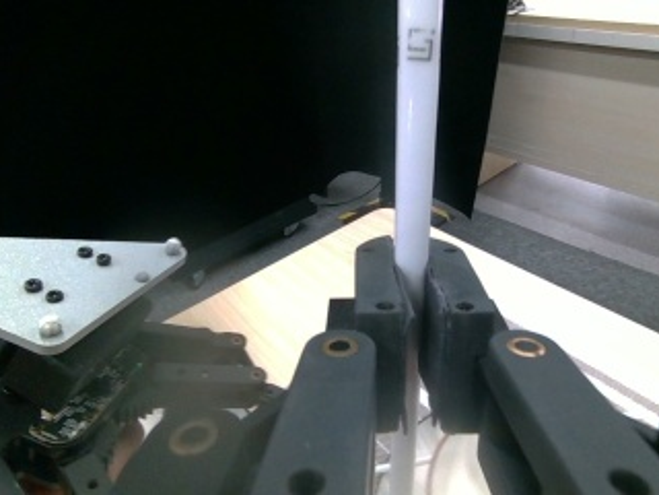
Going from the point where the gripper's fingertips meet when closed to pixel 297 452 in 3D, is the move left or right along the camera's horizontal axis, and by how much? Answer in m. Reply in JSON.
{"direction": "left", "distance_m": 0.022}

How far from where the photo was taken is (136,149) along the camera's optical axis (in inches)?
49.32

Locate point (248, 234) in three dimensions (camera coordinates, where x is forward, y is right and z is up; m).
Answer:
(1.635, -0.288, 0.048)

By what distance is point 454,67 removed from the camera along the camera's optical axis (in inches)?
49.94

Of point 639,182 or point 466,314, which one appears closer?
point 466,314

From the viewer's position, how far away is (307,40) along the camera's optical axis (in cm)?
144.3

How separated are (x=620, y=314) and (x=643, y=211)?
0.66m

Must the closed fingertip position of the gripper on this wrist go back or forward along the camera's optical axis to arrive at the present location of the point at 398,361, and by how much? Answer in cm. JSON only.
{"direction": "back", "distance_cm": 3.1}

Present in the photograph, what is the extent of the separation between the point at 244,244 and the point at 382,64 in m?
0.82

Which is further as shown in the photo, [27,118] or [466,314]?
[27,118]

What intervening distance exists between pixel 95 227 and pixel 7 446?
1243 mm

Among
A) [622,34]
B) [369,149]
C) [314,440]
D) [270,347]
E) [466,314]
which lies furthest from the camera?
[369,149]

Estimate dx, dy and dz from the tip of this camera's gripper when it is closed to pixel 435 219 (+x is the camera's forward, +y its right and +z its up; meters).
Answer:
(1.682, 0.415, 0.119)

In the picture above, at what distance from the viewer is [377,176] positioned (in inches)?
73.28

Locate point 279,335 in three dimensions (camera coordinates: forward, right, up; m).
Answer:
(0.459, -0.050, -0.089)

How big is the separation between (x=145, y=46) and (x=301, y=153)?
62.6 centimetres

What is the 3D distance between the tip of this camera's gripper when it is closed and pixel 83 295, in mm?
108

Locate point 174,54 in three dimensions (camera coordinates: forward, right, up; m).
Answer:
(1.199, -0.404, 0.504)

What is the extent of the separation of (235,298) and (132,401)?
0.33m

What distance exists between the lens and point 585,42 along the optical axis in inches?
49.44

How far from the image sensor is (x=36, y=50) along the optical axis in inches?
39.82

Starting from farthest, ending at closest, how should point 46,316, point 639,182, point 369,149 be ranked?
point 369,149
point 639,182
point 46,316

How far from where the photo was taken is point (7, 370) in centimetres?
15.7

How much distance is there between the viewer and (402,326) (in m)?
0.08

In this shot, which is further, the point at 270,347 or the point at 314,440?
the point at 270,347

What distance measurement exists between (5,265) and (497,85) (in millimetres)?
1692

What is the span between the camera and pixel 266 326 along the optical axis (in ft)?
1.54
